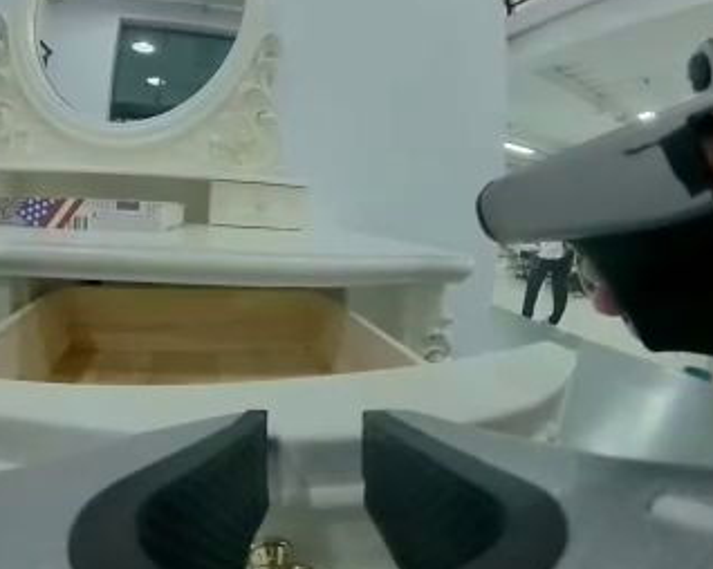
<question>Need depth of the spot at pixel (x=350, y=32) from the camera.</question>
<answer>~699 mm</answer>
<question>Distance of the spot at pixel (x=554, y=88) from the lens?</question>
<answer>~3510 mm</answer>
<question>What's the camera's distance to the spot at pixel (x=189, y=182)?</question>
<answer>~508 mm</answer>
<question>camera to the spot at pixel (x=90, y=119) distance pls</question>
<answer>~483 mm</answer>
